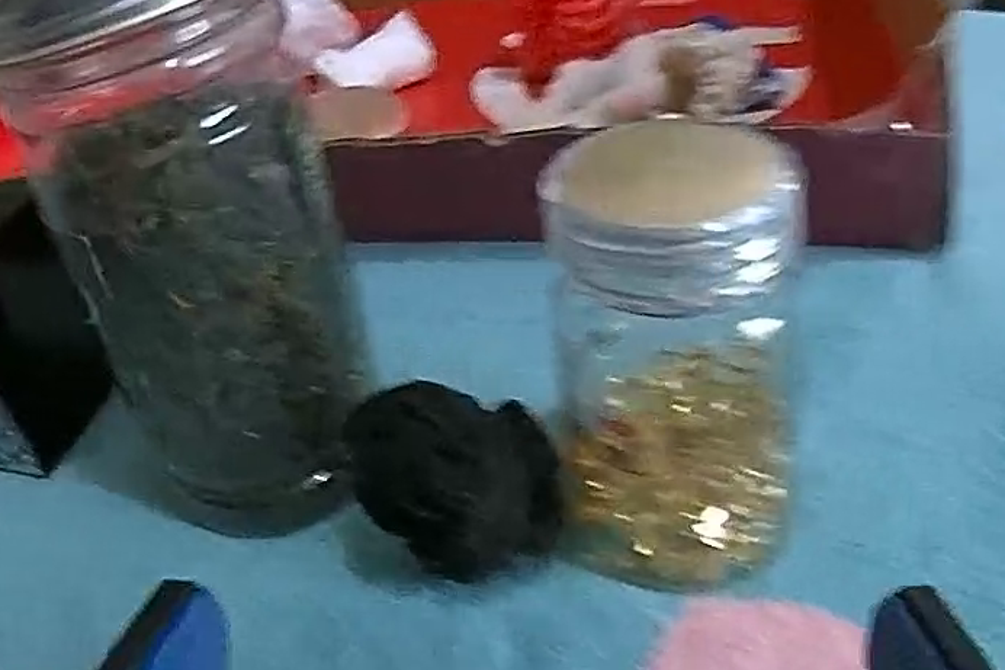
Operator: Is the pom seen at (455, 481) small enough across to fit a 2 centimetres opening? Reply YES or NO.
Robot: NO
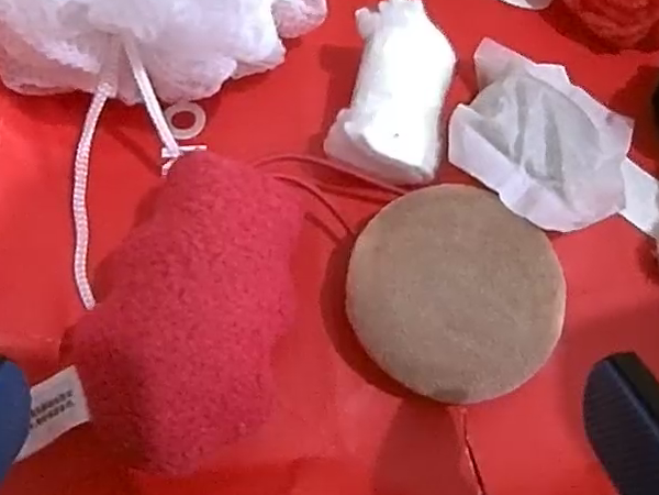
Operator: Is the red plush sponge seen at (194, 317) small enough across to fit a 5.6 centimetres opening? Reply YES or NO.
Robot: YES
